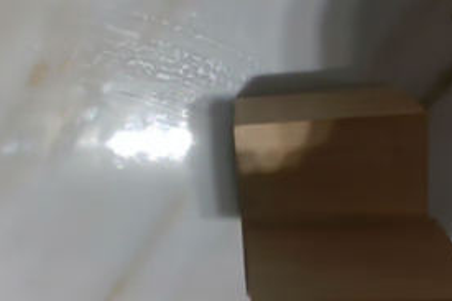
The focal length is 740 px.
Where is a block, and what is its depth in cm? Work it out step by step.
Location: (329, 145)
Endpoints: (236, 157), (427, 150)
Size in pixels = sqrt((427 - 236)^2 + (157 - 150)^2) = 191 px
Real size ≈ 5.9 cm
Depth = focal length * real size / size in pixels = 740 * 5.9 / 191 = 22.9 cm
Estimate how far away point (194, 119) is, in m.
0.289
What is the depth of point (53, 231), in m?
0.300
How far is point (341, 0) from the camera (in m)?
0.278
